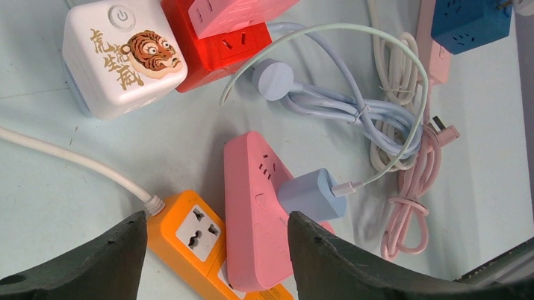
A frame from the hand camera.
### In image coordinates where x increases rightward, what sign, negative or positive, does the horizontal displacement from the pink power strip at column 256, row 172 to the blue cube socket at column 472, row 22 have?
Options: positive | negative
positive

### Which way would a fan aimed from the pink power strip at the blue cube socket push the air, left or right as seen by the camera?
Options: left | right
right

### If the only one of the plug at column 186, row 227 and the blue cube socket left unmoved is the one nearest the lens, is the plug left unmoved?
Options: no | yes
yes

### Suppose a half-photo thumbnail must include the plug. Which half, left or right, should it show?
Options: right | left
left

